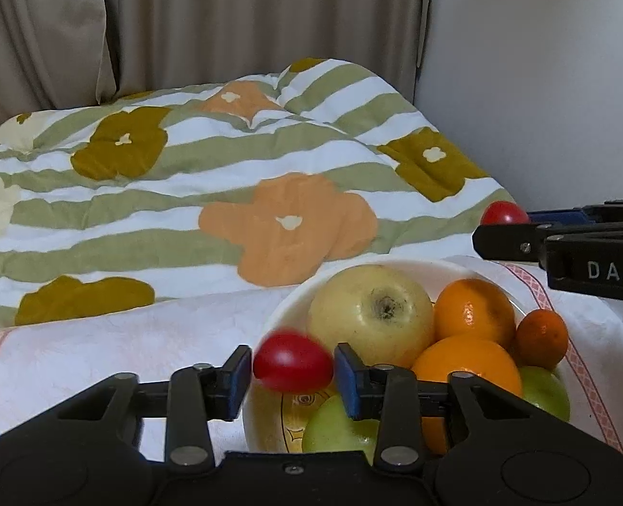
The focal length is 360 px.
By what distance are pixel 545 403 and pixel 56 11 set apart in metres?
1.214

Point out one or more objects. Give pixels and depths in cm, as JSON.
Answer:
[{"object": "white bowl", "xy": [420, 268], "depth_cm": 24.3}, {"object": "small red tomato", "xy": [293, 361], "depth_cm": 13.6}, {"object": "small tangerine", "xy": [542, 340], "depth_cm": 17.3}, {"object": "yellow apple", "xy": [370, 309], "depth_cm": 17.4}, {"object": "white wall", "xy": [563, 84], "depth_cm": 61.0}]

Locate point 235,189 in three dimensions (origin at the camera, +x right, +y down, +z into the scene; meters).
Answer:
(-0.137, -0.116, 0.631)

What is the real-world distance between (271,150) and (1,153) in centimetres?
87.8

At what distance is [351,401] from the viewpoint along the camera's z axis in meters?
0.109

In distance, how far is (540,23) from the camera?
601mm

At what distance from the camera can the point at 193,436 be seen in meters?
0.066

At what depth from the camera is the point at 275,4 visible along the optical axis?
3.103 feet

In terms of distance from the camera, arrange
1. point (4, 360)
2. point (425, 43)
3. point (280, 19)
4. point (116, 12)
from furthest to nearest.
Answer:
point (425, 43) > point (280, 19) > point (116, 12) > point (4, 360)

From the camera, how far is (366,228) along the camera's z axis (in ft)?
1.879

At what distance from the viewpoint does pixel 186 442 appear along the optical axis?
0.064 meters

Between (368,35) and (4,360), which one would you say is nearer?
(4,360)

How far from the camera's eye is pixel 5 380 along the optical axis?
178mm

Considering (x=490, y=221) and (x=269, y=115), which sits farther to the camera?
(x=269, y=115)

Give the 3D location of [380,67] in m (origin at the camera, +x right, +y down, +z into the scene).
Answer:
(0.263, -0.697, 1.193)

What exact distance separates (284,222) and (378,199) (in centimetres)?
17.1

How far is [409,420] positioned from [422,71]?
134.7 cm

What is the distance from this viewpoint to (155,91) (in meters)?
0.983
